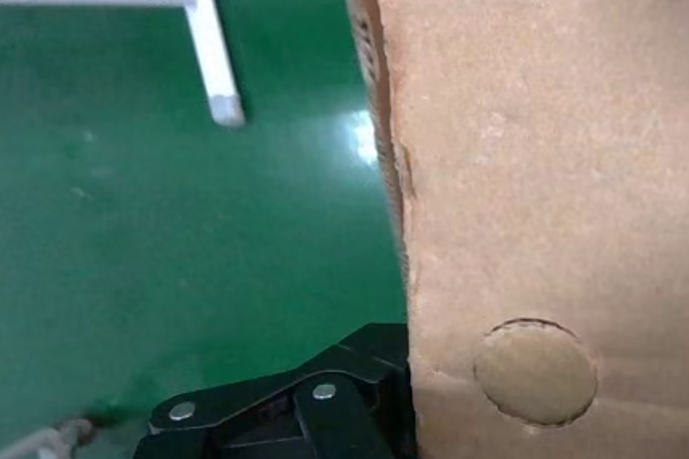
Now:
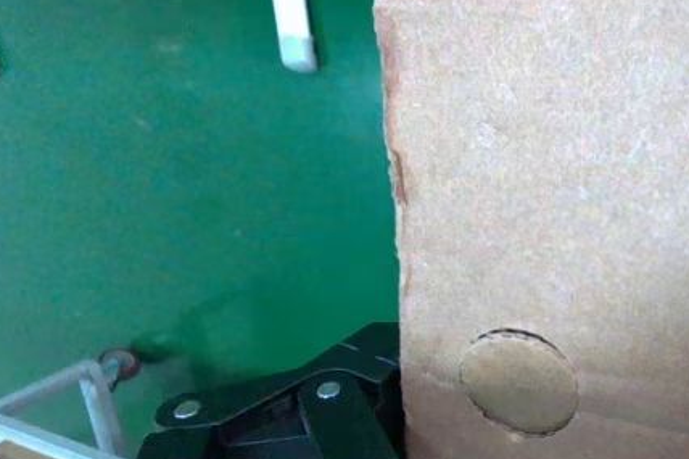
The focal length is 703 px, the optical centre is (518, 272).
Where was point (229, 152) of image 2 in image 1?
[167, 208]
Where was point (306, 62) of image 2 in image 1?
[236, 116]
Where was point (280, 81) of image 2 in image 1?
[208, 139]
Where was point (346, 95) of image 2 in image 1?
[276, 143]
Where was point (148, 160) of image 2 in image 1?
[89, 227]
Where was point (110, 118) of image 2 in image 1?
[47, 193]
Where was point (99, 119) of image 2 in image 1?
[36, 196]
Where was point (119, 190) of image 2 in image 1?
[62, 260]
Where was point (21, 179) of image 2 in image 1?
out of view
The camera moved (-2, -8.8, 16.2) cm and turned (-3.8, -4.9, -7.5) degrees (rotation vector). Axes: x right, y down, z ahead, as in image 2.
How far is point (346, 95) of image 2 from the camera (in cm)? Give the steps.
Same point in image 1: (276, 143)
Lens distortion: small
Without the rotation = (276, 143) rotated by (3.8, 4.9, 7.5) degrees = (360, 71)
Shift in y = 71 − 95 = -24 px
Pixels from centre = 71 − 272 = -201 px
Depth = (focal length × move down − pixels from centre × move ahead) / shift = (703 × (-8.8) − (-201) × 16.2) / (-24) = (-6186.4 − (-3256.2)) / (-24) = -2930.2 / (-24) = 122.1 cm
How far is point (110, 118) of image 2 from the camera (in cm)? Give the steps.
Same point in image 1: (47, 193)
Lens distortion: small
Without the rotation = (47, 193) rotated by (3.8, 4.9, 7.5) degrees = (141, 96)
Shift in x = 141 − 110 = 31 px
Pixels from centre = 141 − 518 = -377 px
Depth = (focal length × move right − pixels from centre × move ahead) / shift = (703 × (-2) − (-377) × 16.2) / 31 = (-1406 − (-6107.4)) / 31 = 4701.4 / 31 = 151.7 cm
